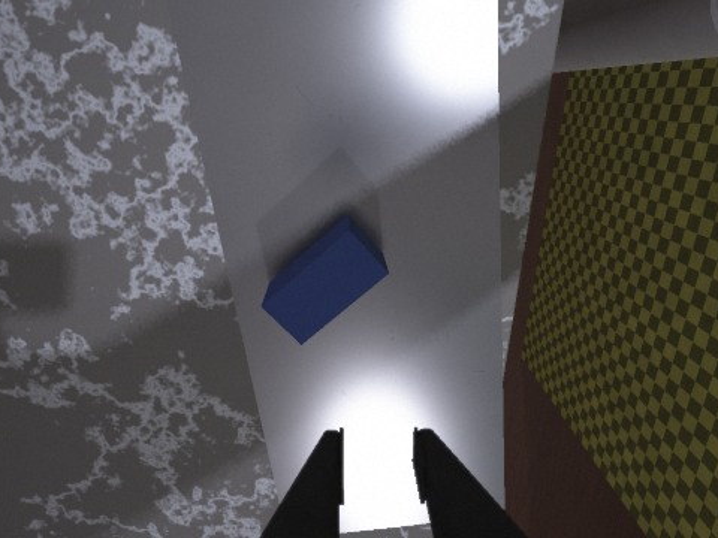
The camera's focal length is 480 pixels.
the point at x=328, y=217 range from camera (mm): 418
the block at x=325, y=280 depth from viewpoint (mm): 381
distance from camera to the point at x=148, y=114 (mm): 383
